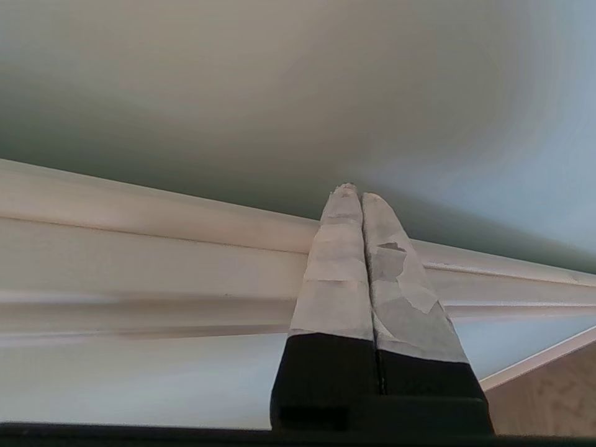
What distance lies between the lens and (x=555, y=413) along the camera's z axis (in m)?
0.56

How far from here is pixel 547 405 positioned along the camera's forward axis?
568 mm

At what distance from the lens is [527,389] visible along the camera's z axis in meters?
0.59

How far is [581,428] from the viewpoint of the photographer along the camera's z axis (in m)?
0.53

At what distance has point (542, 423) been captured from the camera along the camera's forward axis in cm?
56.9
